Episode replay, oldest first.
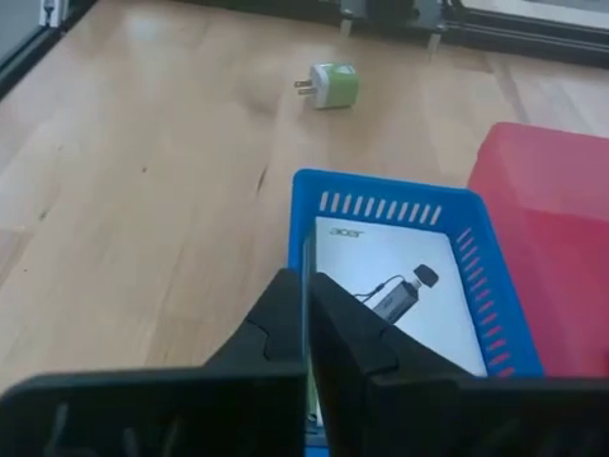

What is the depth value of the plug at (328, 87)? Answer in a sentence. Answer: The plug at (328, 87) sits about 36.5 centimeters away.
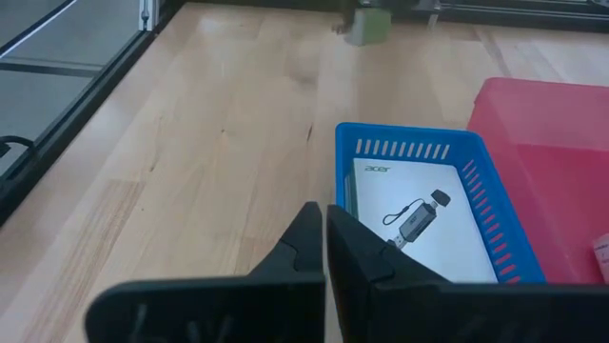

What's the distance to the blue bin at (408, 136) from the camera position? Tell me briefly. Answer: Roughly 24.2 centimeters.
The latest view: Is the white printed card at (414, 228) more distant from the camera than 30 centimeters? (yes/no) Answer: no
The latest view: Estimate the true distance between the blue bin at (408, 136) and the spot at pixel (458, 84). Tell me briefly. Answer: About 19.7 centimeters apart.
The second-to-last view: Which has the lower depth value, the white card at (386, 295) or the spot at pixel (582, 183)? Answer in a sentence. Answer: The white card at (386, 295) is in front.
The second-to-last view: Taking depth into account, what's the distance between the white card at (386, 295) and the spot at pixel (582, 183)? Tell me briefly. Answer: Looks like 20.4 centimeters.
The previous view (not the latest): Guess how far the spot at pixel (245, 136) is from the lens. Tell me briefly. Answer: About 34.3 centimeters.
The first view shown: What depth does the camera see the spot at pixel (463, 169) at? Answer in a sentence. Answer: The spot at pixel (463, 169) sits about 35.9 centimeters away.
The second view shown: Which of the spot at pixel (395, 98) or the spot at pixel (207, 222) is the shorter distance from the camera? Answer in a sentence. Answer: It's the spot at pixel (207, 222).
